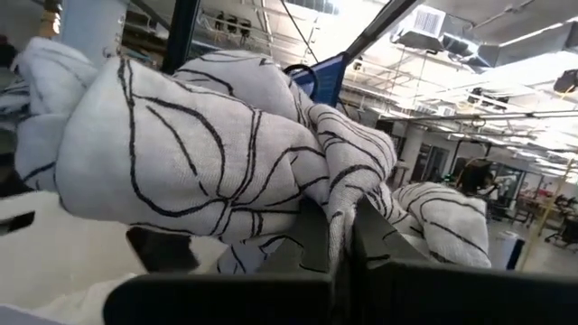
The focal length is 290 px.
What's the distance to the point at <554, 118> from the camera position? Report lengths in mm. roughly 4527 mm
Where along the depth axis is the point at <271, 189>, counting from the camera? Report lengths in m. roughly 0.104 m
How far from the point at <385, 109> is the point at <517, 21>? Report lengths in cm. roughly 219.1 cm
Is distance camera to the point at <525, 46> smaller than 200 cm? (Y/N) N
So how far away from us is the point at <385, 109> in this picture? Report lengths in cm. roughly 530.3 cm
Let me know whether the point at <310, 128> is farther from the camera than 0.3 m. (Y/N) N
